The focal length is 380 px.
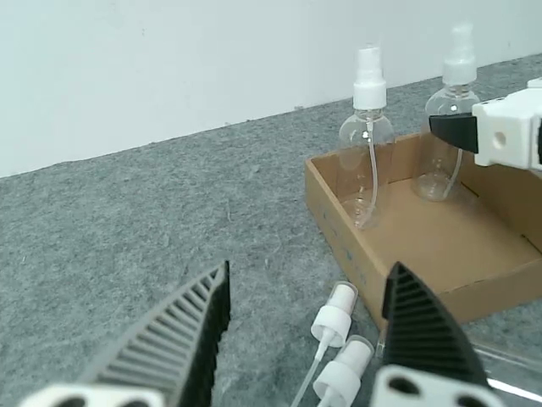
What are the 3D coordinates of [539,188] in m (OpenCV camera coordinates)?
(0.188, -0.014, 0.267)

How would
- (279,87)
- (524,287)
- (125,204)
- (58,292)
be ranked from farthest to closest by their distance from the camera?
(279,87) > (125,204) > (58,292) > (524,287)

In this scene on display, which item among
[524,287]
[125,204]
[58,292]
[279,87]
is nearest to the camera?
[524,287]

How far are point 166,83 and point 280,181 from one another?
0.179 m

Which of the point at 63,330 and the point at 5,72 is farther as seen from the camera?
the point at 5,72

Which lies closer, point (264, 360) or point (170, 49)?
point (264, 360)

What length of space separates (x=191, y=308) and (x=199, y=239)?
21.2 cm

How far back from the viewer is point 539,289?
23.6 centimetres

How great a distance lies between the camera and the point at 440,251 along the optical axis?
0.282 meters

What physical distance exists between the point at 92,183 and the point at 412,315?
361 millimetres

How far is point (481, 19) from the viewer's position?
497 mm

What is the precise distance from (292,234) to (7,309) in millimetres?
219

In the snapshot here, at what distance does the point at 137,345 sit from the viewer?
0.290 ft

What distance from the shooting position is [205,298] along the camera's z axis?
10.6cm

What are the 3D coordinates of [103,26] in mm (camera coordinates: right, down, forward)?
(-164, -178, 376)

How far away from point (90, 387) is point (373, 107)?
9.21 inches

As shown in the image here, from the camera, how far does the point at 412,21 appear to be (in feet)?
1.540

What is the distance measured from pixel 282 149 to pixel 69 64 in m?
0.231

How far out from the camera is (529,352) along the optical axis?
0.717 feet

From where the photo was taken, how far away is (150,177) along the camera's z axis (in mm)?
384

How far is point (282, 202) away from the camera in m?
0.334

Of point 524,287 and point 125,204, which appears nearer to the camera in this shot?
point 524,287

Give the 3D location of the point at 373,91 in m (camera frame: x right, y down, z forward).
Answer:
(0.067, -0.076, 0.251)
